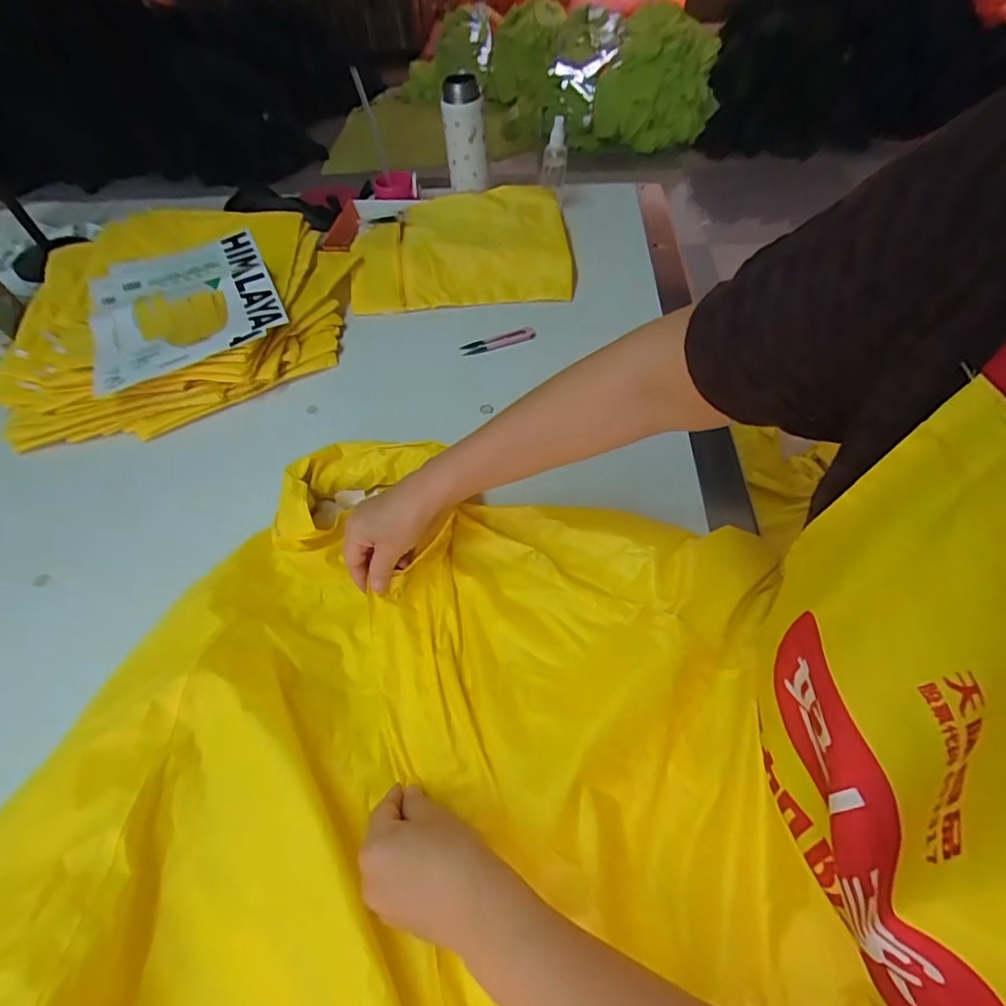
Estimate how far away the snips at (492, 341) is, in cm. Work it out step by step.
Edges: (461, 353), (535, 331)
Real size ≈ 10.7 cm
Size in the image = √((535 − 461)² + (353 − 331)²) = 77 px
Focal length ≈ 510 px
Distance = focal length × real size / size in the image = 510 × 10.7 / 77 = 70.9 cm
